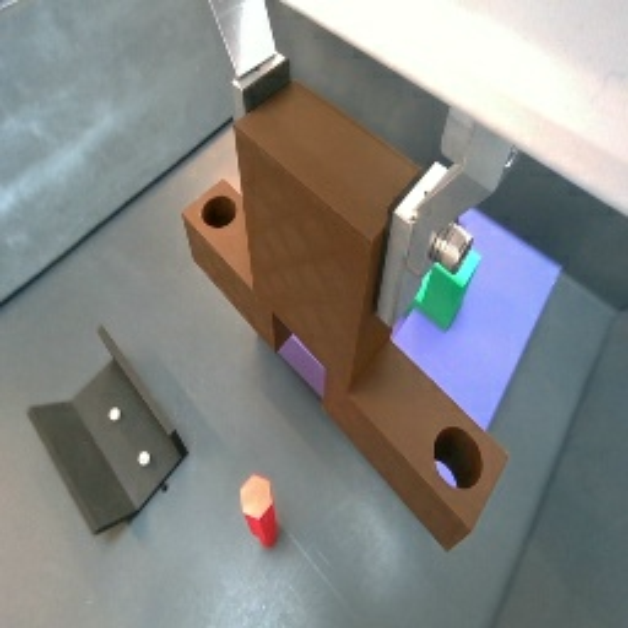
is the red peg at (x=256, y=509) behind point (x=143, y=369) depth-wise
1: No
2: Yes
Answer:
1: No
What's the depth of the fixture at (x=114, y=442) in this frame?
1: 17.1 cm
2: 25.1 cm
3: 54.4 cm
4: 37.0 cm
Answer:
4: 37.0 cm
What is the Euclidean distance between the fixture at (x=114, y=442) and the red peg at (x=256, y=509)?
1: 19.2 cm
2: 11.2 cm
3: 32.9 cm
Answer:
1: 19.2 cm
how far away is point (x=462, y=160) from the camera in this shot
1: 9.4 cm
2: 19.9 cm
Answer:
1: 9.4 cm
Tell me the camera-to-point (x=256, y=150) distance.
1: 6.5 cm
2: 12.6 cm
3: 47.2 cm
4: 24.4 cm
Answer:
2: 12.6 cm
